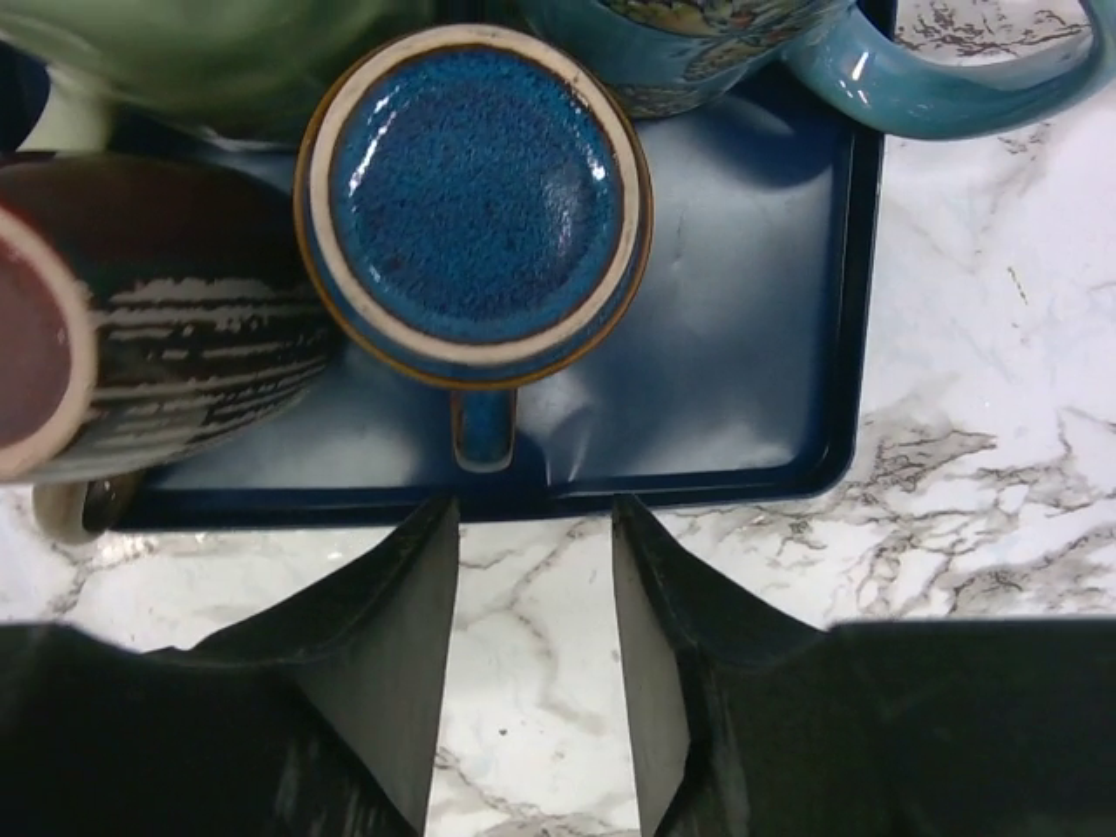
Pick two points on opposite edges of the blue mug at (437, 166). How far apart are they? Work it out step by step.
Physical size ≈ 5.6 cm
Endpoints: (352, 67), (592, 346)
Size in the image = √((592 − 352)² + (346 − 67)²) = 368 px
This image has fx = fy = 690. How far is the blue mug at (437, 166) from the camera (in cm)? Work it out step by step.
Distance from the camera = focal length × physical size ÷ size in the image = 690 × 5.6 ÷ 368 = 10.5 cm
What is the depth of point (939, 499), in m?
0.216
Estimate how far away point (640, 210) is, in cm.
10.9
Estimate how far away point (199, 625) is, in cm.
20.2
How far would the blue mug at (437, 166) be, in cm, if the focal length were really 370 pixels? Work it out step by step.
Distance from the camera = focal length × physical size ÷ size in the image = 370 × 5.6 ÷ 368 = 5.6 cm
